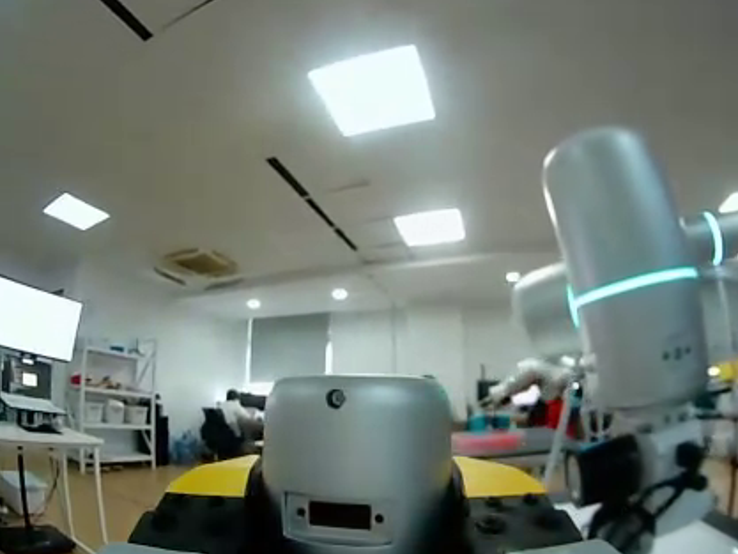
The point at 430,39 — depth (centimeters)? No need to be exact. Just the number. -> 165
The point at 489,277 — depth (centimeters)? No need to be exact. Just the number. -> 456
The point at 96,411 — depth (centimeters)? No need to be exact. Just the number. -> 324
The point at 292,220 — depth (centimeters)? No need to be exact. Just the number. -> 341
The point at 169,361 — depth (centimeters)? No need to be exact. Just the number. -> 469
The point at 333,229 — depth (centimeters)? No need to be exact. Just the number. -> 360
